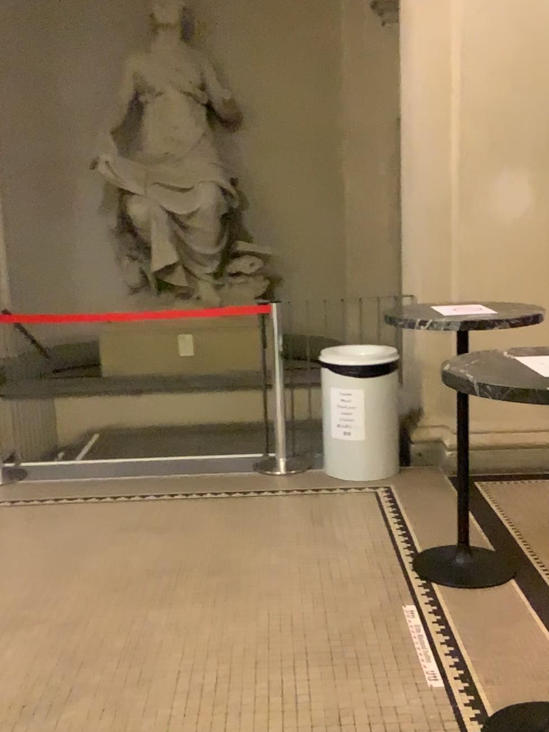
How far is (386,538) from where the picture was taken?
418 centimetres

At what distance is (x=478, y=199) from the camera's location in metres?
4.96

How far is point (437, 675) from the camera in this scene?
295 centimetres

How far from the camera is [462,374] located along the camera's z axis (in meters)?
2.26

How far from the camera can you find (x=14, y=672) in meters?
3.10

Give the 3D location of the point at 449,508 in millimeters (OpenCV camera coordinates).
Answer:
(885, 721, 4515)

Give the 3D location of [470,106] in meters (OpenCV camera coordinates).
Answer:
(1.07, -1.41, 4.84)

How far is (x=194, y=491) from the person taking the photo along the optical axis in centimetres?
497

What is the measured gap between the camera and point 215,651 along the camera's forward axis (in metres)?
3.20

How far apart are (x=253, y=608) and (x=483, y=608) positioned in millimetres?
887

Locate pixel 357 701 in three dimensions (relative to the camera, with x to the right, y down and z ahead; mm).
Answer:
(263, 1058, 2834)

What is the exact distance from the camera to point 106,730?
2732 mm

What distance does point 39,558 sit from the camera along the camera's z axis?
161 inches
